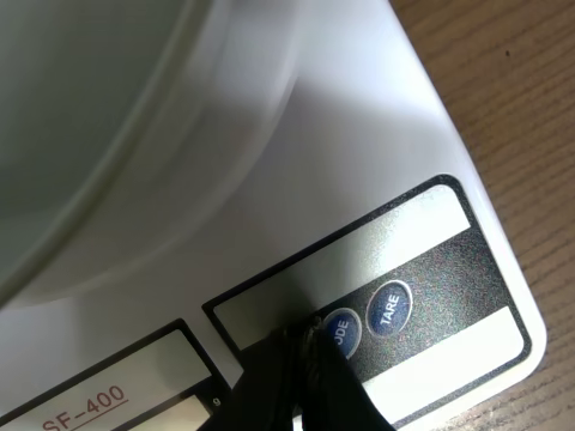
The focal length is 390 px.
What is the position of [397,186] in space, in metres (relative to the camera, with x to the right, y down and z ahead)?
(0.025, -0.007, 0.089)

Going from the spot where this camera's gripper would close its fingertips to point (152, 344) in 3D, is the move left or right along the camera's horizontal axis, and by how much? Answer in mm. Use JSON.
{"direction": "left", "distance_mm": 35}

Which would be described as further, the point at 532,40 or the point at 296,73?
the point at 532,40

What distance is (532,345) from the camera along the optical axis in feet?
0.32

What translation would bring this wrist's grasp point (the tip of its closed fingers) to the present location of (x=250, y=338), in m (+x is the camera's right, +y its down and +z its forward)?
(-0.012, -0.004, 0.000)

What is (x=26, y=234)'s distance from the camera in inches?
3.56

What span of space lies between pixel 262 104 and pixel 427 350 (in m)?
0.07

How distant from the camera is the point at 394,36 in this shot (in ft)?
0.28

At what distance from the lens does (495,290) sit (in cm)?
9.5

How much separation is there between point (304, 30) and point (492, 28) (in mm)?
60

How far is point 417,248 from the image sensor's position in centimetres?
9.2

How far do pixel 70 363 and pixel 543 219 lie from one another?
0.13m

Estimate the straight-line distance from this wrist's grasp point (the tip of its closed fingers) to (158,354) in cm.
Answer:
3.4

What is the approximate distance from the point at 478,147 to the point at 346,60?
0.166 feet

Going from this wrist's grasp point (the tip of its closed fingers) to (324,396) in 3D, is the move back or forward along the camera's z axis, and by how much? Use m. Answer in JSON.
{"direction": "back", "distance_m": 0.030}

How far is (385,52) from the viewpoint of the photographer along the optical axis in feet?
0.28

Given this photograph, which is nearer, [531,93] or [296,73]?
[296,73]

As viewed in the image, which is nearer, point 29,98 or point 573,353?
point 29,98

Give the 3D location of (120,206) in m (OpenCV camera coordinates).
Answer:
(-0.038, -0.002, 0.091)

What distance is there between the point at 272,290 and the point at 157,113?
0.05 meters

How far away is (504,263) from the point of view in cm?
9.3

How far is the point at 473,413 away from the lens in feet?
0.38

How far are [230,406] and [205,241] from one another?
0.131 feet

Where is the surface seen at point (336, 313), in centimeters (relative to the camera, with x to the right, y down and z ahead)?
(1.2, 2.4, 9.5)

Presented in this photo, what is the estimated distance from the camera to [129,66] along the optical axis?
0.291ft
